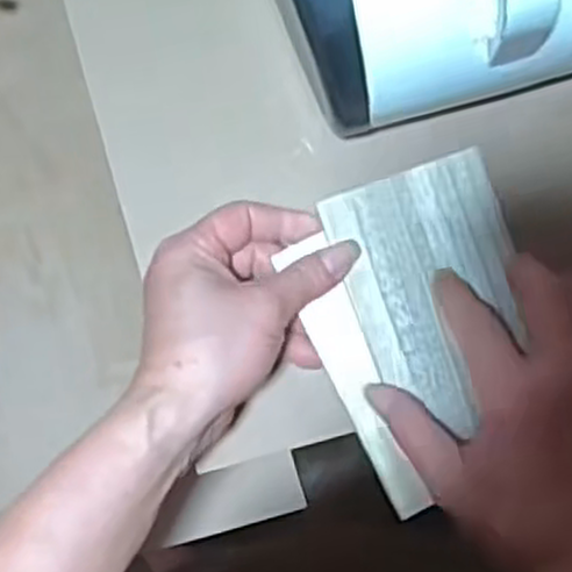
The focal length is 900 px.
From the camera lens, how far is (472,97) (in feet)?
1.570

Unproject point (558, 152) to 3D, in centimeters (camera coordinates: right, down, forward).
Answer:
(15.0, -7.3, 53.4)

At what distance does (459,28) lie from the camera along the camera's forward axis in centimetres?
43.9

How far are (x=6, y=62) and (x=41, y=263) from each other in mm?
161

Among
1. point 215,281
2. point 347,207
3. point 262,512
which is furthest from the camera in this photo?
point 262,512

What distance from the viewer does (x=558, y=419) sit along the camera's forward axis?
0.420m

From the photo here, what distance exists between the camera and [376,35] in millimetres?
436

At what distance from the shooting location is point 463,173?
51.9cm

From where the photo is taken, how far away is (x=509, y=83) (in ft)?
1.541

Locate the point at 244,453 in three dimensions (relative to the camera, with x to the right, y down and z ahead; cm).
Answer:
(-2.8, 11.1, 58.5)

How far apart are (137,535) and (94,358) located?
0.266 m

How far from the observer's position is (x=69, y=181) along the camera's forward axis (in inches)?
26.69

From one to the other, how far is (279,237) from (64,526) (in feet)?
0.647

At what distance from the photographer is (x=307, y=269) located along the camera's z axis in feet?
1.566

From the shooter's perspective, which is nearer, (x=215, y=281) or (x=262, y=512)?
(x=215, y=281)

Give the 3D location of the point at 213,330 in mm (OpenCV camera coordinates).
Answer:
(-36, 22, 436)

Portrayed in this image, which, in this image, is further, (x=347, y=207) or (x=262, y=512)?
(x=262, y=512)

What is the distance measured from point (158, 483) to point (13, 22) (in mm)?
434

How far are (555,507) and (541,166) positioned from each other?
20.7 cm

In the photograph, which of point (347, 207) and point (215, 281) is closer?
point (215, 281)

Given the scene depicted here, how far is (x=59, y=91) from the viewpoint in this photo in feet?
2.245

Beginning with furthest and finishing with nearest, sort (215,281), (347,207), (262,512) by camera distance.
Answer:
(262,512)
(347,207)
(215,281)
